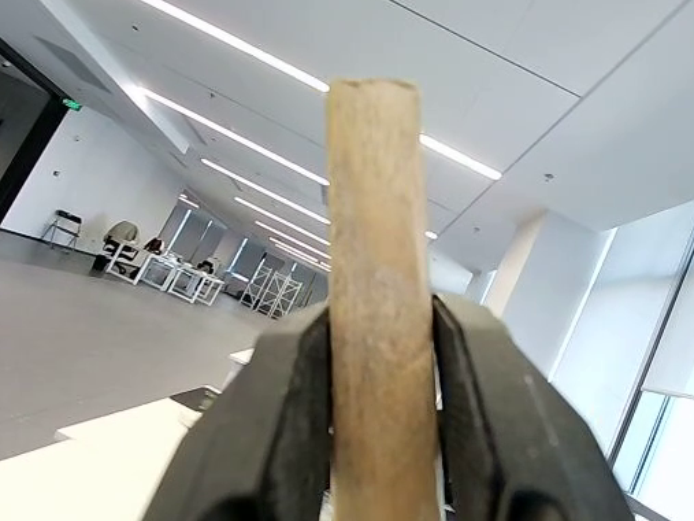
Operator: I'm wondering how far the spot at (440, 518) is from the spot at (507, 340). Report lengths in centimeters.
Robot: approx. 3.8 centimeters
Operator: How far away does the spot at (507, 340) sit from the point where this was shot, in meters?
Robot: approx. 0.070 meters
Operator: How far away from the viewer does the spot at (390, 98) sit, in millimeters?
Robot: approx. 95 millimeters
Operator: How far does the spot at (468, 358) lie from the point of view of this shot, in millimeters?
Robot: approx. 66 millimeters
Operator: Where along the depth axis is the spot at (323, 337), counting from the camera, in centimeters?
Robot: approx. 8.2 centimeters
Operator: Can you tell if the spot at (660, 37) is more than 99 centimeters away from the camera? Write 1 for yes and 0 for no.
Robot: 1
